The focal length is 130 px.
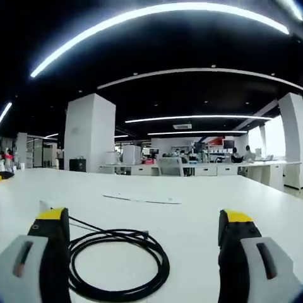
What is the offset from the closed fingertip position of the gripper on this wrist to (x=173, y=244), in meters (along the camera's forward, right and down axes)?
(0.062, 0.036, 0.104)

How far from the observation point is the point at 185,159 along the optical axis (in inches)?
119.03

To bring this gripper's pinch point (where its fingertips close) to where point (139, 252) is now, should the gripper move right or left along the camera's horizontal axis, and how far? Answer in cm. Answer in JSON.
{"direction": "left", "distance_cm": 2.0}

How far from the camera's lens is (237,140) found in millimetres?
5337

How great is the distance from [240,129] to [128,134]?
5036 millimetres

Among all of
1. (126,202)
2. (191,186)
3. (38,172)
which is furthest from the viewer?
(38,172)

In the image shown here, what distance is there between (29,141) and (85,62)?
5.450m

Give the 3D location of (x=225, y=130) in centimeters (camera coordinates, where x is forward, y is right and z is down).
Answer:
(520.0, 328.1, -91.0)

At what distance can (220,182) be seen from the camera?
69.5 centimetres

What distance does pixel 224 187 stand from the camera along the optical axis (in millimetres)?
558

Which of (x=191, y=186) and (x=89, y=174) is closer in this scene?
(x=191, y=186)

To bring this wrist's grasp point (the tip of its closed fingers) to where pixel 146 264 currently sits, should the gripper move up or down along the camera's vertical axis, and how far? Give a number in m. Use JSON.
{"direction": "down", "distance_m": 0.102}

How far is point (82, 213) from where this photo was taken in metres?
0.299

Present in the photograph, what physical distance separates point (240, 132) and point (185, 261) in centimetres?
650.0

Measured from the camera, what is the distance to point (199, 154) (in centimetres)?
545.4

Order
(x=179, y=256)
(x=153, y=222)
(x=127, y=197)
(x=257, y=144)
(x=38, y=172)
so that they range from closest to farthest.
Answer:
(x=179, y=256) → (x=153, y=222) → (x=127, y=197) → (x=38, y=172) → (x=257, y=144)

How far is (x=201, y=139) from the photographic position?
5383 mm

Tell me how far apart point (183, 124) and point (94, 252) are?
5327 millimetres

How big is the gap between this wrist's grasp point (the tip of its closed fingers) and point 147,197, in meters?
0.379

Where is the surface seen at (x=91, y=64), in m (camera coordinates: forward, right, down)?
(2.061, -1.182, -1.780)

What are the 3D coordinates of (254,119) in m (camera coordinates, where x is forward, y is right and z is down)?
(4.339, 4.452, -1.377)

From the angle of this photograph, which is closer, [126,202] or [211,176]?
[126,202]

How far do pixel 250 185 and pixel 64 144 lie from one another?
13.428 feet

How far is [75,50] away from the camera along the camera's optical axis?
1595 mm

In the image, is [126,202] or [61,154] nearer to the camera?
[126,202]

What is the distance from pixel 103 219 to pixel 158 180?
614mm

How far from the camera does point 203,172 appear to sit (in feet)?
7.172
